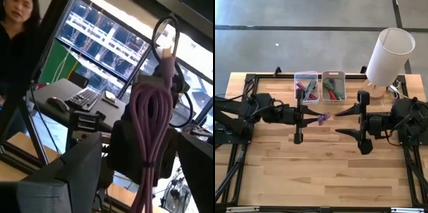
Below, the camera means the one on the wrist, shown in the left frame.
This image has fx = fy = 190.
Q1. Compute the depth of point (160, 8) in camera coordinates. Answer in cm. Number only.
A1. 323.0

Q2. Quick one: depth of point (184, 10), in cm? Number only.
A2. 316.6

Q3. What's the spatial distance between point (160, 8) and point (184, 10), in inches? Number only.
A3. 16.0

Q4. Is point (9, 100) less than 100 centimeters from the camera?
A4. yes

